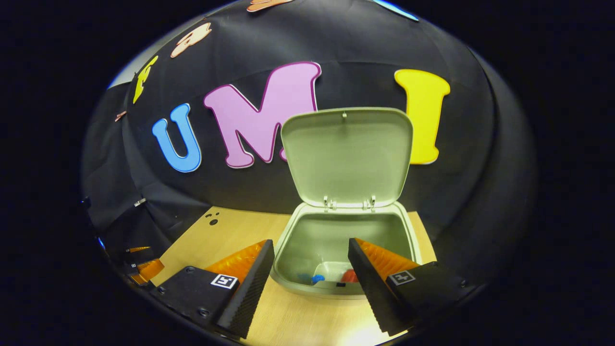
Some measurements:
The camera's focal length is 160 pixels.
> What is the depth value of the spot at pixel <227, 197>?
Looking through the camera, the spot at pixel <227, 197> is about 25.1 inches away.
> Hey, which is nearer the camera, the spot at pixel <380, 164> or the spot at pixel <215, 96>?
Between the spot at pixel <380, 164> and the spot at pixel <215, 96>, the one more in the foreground is the spot at pixel <380, 164>.
> What depth would a depth sensor at the camera report for the spot at pixel <194, 173>?
The picture puts the spot at pixel <194, 173> at a depth of 21.2 inches.
> Relative to the camera, is the spot at pixel <209, 175> farther off than the spot at pixel <314, 142>? True or false?
True.
> What depth does the camera see the spot at pixel <312, 159> at?
The distance between the lens and the spot at pixel <312, 159> is 9.0 inches.
